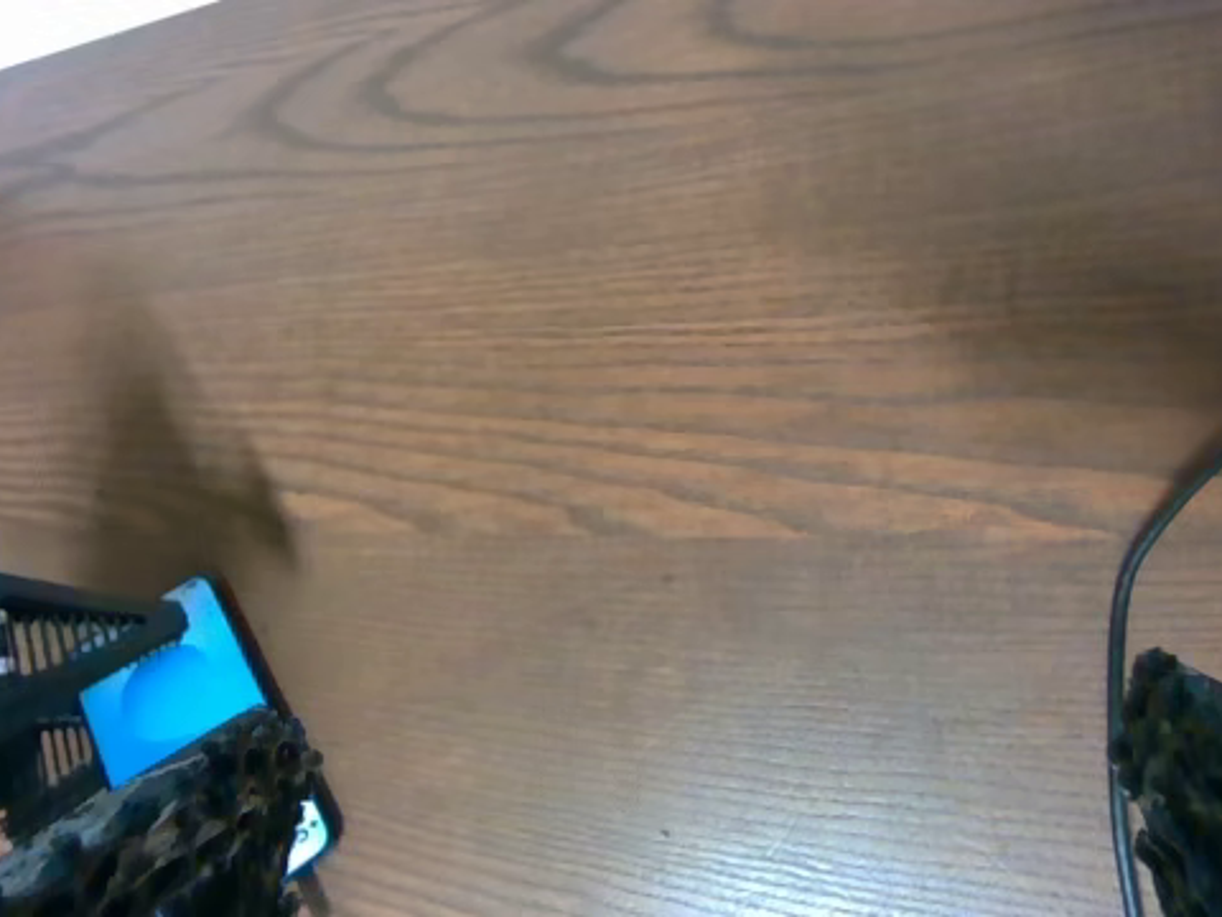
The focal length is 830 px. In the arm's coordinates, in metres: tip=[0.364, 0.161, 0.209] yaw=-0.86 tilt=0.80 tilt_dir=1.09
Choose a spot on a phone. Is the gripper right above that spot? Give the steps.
Phone: at (161, 701)
Where the gripper would land: (900, 727)
Error right in the image ≈ -0.339 m
Error up in the image ≈ 0.006 m
Image right, in the arm's axes = (cos(yaw), sin(yaw)) = (cos(-0.86), sin(-0.86)) = (0.652, -0.758)
Image up, in the arm's axes = (-sin(yaw), cos(yaw)) = (0.758, 0.652)
Move = error right × image right + error up × image up = -0.339 × (0.652, -0.758) + 0.006 × (0.758, 0.652) = (-0.216, 0.261) m
Target = tip + move = (0.364, 0.161) + (-0.216, 0.261) = (0.148, 0.422) m
Length of the move = √((-0.216)² + 0.261²) = 0.339 m
Lined up (within 0.02 m)? 0.339 ≥ 0.02, so no
